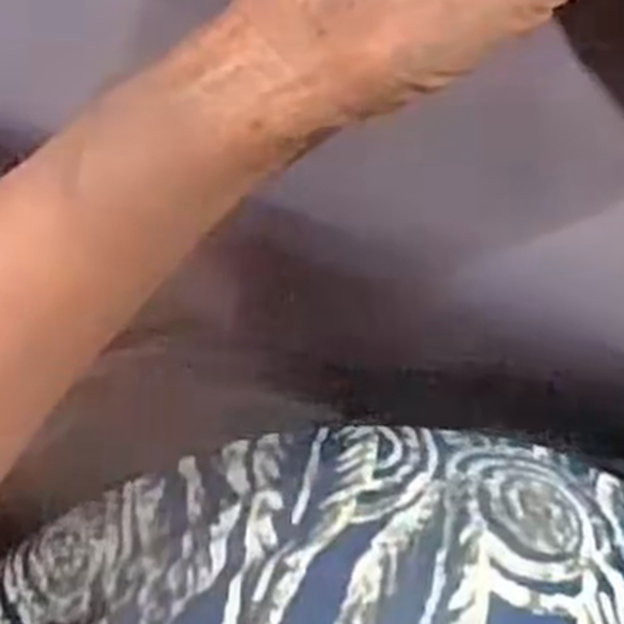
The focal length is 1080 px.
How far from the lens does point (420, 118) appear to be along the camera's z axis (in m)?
0.284

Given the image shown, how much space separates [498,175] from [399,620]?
0.115 m

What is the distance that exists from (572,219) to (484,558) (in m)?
0.091

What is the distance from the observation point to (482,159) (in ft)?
0.941

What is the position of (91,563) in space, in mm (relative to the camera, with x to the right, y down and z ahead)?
(-67, 74, 335)

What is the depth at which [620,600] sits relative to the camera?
29.6 cm

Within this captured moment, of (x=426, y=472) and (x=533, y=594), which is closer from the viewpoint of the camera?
(x=533, y=594)

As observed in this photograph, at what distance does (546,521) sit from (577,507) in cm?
1.6

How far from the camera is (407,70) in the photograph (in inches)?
8.78

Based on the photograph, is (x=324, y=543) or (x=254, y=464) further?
(x=254, y=464)

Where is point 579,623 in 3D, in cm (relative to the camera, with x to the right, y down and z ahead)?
(6.4, 7.4, 28.5)

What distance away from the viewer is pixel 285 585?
0.972 ft

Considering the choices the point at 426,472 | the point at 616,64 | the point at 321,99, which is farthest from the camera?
the point at 426,472

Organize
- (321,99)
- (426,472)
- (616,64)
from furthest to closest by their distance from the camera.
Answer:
(426,472), (616,64), (321,99)

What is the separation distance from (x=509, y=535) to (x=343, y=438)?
0.218ft

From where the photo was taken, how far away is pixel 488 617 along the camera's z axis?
287 millimetres

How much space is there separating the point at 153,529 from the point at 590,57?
186 millimetres

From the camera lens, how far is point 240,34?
22.5 centimetres

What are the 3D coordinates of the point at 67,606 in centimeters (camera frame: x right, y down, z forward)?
(-7.3, 8.6, 33.1)

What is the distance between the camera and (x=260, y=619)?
295mm

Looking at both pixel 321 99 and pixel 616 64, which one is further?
pixel 616 64

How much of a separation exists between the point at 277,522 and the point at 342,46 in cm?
15.0

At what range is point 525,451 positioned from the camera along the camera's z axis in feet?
1.141
